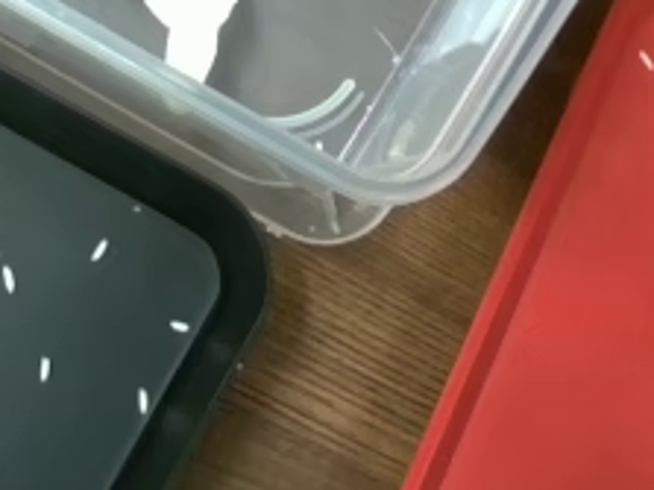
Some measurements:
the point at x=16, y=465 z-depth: 264 millimeters
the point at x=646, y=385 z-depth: 294 millimeters
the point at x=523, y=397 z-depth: 287 millimeters
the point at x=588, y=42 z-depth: 298 millimeters
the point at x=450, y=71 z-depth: 220 millimeters
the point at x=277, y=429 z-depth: 278 millimeters
